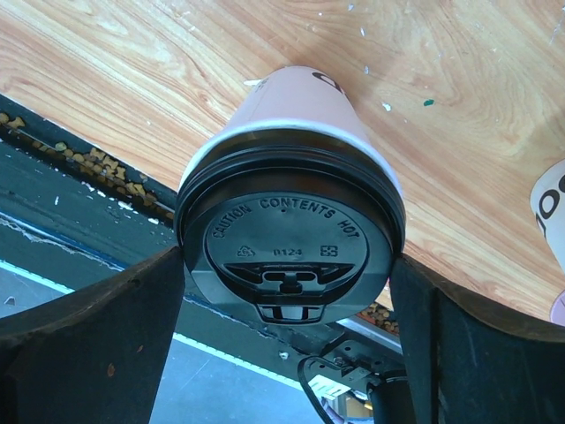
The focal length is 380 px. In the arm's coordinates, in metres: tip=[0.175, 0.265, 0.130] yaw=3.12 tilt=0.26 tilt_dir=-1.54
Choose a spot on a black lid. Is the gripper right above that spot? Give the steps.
Black lid: pixel (283, 238)
Where the gripper would land: (285, 255)
Gap right in the image: about 0.001 m
Gap up in the image: about 0.019 m
Image right, in the arm's axes = (cos(yaw), sin(yaw)) = (cos(3.12), sin(3.12)) = (-1.000, 0.022)
Image up, in the arm's axes = (-sin(yaw), cos(yaw)) = (-0.022, -1.000)
Move = gap right * image right + gap up * image up = 0.001 * (-1.000, 0.022) + 0.019 * (-0.022, -1.000) = (-0.001, -0.019) m
New position = tip + move = (0.175, 0.265) + (-0.001, -0.019) = (0.174, 0.246) m
Length of the move = sqrt((-0.001)^2 + (-0.019)^2) = 0.019 m
Lined up (within 0.02 m)? 0.019 < 0.02, so yes
